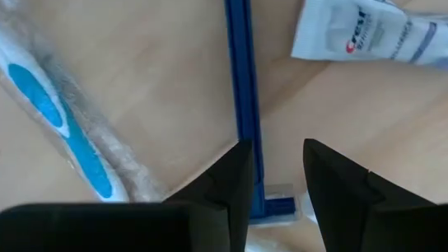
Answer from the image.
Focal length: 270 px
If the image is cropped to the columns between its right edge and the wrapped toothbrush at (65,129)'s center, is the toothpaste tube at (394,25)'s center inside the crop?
yes
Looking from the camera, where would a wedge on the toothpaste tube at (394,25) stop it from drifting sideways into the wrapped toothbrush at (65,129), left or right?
left
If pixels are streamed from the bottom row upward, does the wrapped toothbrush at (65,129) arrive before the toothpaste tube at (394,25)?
yes
